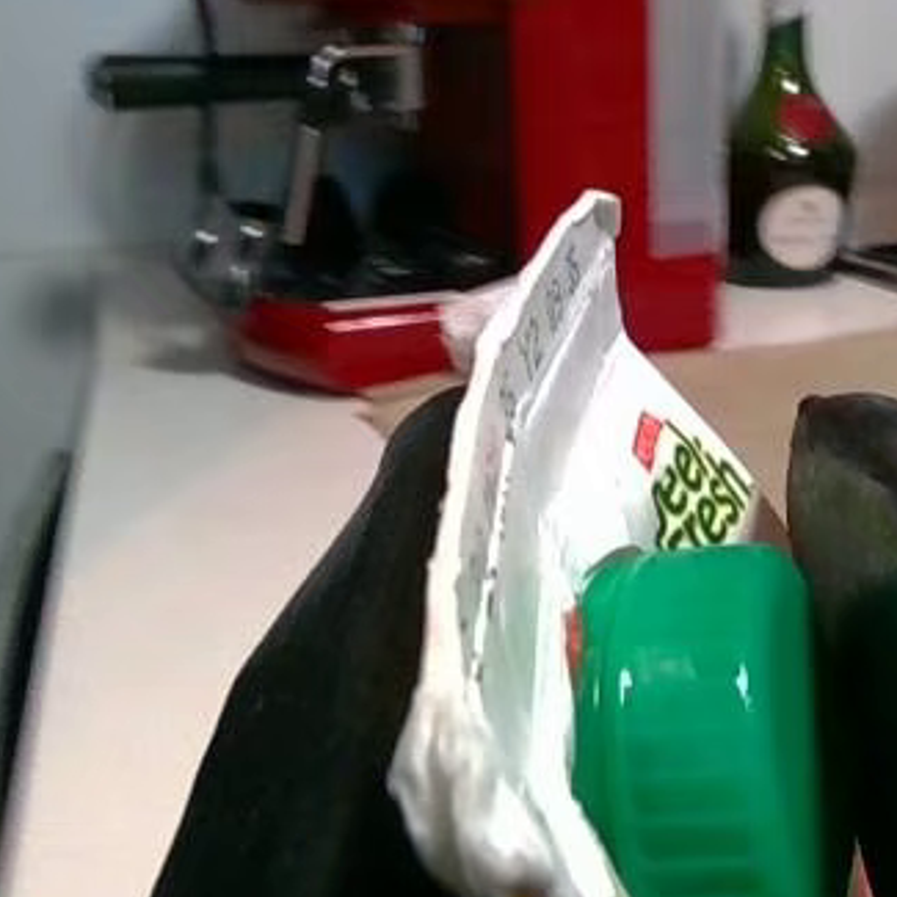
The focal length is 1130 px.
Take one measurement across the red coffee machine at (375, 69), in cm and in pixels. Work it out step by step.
Actual span ≈ 30.1 cm
Edge pixels: (98, 62), (724, 78)
Span in the image = √((724 - 98)² + (78 - 62)²) = 626 px
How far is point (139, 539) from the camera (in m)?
0.349
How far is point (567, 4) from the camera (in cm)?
50.8
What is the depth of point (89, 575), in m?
0.324
